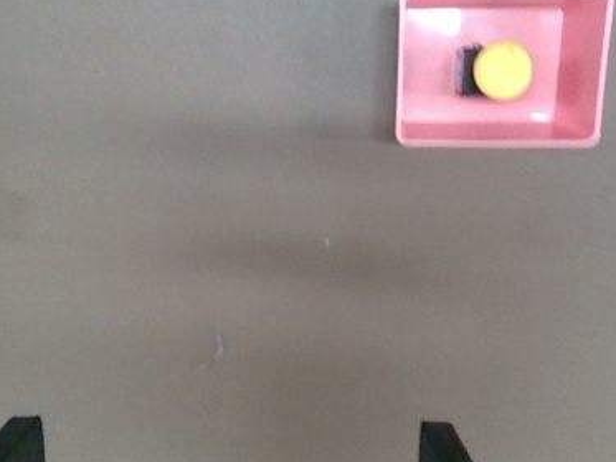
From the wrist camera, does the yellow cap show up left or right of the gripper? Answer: right
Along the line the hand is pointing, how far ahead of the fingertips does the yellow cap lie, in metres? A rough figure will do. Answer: 0.29
